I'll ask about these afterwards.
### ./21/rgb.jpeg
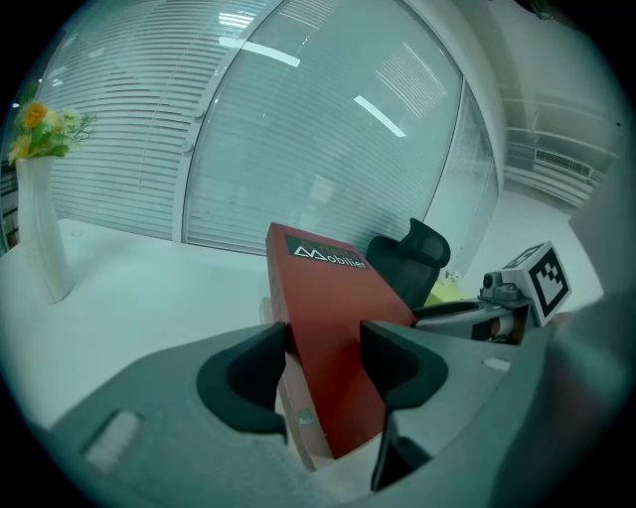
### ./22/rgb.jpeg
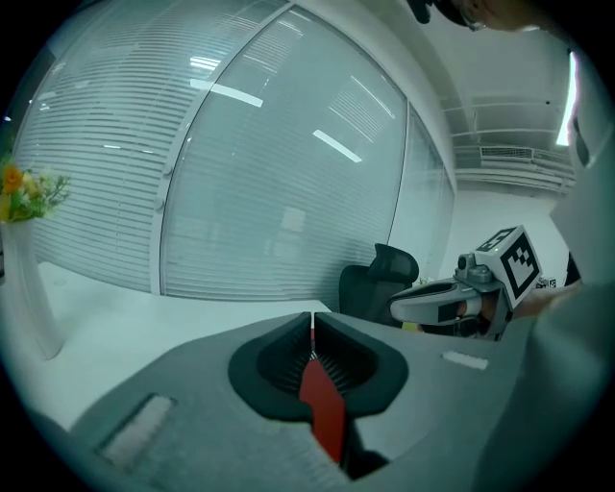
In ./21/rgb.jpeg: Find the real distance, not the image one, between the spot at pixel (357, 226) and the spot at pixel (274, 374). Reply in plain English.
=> My estimate is 61.6 centimetres.
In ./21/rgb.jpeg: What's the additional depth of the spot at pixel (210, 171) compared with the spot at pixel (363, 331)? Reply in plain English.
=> Close to 25.5 centimetres.
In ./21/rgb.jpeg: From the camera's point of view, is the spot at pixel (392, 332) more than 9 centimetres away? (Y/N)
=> N
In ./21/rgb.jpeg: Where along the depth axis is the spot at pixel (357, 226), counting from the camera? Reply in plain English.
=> Looks like 62.7 centimetres.
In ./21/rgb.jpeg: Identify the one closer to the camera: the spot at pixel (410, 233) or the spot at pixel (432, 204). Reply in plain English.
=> That's the spot at pixel (410, 233).
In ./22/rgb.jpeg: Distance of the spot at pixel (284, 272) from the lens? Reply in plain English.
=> Maybe 56.0 centimetres.
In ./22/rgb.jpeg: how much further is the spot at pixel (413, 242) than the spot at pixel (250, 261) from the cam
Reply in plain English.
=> It's 59.3 centimetres farther away.
